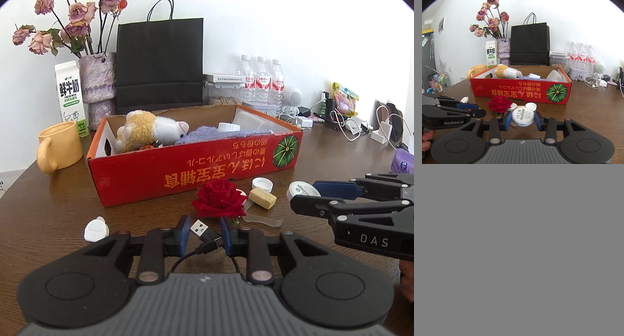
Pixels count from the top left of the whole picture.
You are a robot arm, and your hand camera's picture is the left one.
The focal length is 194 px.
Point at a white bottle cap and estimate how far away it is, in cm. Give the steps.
Location: (262, 184)
Edges: (252, 181), (273, 187)
Size in pixels = sqrt((273 - 252)**2 + (187 - 181)**2) = 22 px
Actual size ~ 3.1 cm
Distance from the camera = focal length * actual size / size in pixels = 194 * 3.1 / 22 = 27.3 cm
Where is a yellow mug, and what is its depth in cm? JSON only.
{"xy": [59, 147], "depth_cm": 29.2}
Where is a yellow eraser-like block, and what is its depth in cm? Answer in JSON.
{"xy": [262, 198], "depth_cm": 22.8}
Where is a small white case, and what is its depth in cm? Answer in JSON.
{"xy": [95, 229], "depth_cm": 17.4}
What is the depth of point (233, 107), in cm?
47.2
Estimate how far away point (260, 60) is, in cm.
58.2
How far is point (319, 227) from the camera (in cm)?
19.8
